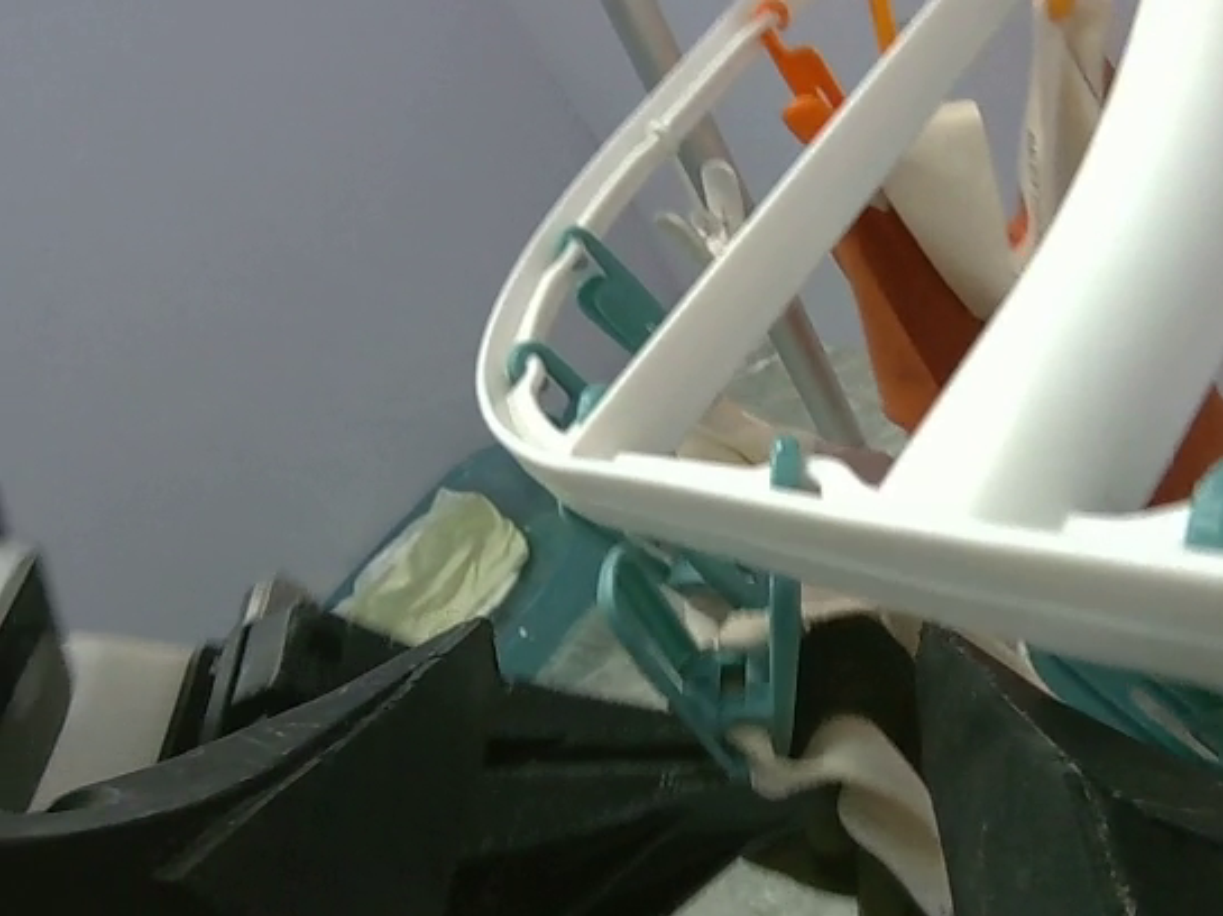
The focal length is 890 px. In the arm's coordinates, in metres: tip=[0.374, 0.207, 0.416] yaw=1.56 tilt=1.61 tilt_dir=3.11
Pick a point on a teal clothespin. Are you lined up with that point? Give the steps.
Teal clothespin: at (719, 690)
Going straight down, the gripper lands at: (811, 765)
Gap right in the image ≈ -0.012 m
Gap up in the image ≈ 0.011 m
Image right, in the arm's axes = (cos(yaw), sin(yaw)) = (cos(1.56), sin(1.56)) = (0.011, 1.000)
Image up, in the arm's axes = (-sin(yaw), cos(yaw)) = (-1.000, 0.011)
Move = gap right · image right + gap up · image up = -0.012 · (0.011, 1.000) + 0.011 · (-1.000, 0.011) = (-0.011, -0.012) m
Goal = tip + move = (0.374, 0.207) + (-0.011, -0.012) = (0.363, 0.195) m
Distance to move = √((-0.011)² + (-0.012)²) = 0.016 m
Lined up (within 0.02 m)? 0.016 < 0.02, so yes
